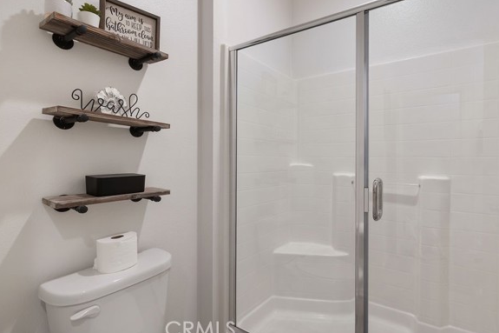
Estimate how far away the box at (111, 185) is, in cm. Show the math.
Endpoints: (85, 186), (145, 183)
True size ≈ 25.7 cm
Apparent size = √((145 − 85)² + (186 − 183)²) = 60 px
Focal length ≈ 250 px
Depth = focal length × true size ÷ apparent size = 250 × 25.7 ÷ 60 = 107.1 cm
